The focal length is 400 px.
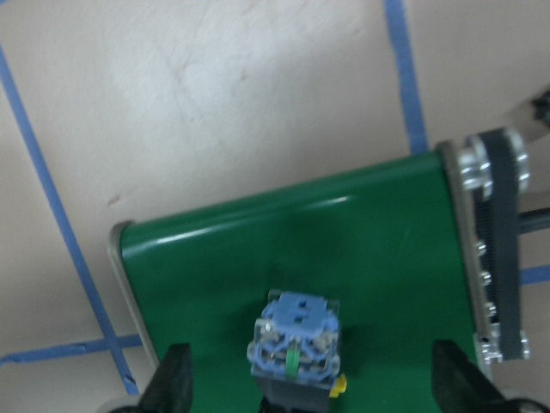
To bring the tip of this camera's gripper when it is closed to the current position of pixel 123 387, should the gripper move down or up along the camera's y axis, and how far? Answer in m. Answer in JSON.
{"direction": "down", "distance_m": 0.083}

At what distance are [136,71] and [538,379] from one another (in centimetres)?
31.0

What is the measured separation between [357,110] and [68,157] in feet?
0.621

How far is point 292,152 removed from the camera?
0.235m

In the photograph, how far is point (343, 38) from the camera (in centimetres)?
21.3

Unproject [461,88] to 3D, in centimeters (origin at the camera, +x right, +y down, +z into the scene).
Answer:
(9.6, -6.3, 20.9)

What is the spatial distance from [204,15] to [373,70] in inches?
3.91

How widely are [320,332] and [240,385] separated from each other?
0.233 ft

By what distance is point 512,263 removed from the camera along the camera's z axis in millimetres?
170

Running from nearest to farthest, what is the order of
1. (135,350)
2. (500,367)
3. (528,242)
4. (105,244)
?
(528,242) < (500,367) < (105,244) < (135,350)

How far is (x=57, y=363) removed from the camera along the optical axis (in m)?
0.317

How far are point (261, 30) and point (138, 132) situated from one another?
98 mm

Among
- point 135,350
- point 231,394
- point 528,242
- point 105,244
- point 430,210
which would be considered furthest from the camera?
point 135,350

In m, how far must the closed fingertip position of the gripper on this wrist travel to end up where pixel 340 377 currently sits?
0.038

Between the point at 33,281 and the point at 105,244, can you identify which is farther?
the point at 33,281

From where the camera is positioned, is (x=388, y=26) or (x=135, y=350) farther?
(x=135, y=350)

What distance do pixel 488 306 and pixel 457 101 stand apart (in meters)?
0.106

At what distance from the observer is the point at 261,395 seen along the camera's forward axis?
0.651 ft

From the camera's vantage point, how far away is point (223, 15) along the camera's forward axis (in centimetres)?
22.2

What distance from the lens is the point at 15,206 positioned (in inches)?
11.16

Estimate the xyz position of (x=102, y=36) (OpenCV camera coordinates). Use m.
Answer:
(-0.104, -0.102, 0.238)

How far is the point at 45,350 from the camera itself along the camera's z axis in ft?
1.035

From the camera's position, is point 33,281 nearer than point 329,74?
No

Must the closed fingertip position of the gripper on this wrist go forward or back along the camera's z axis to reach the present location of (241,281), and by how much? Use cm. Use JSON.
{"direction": "forward", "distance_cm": 2.3}

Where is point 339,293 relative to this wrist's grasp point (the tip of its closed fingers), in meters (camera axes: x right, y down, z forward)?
(0.015, -0.020, 0.016)

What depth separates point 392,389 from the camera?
0.608 feet

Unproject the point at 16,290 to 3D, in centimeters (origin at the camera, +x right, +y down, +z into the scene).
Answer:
(-20.0, 6.3, 30.5)
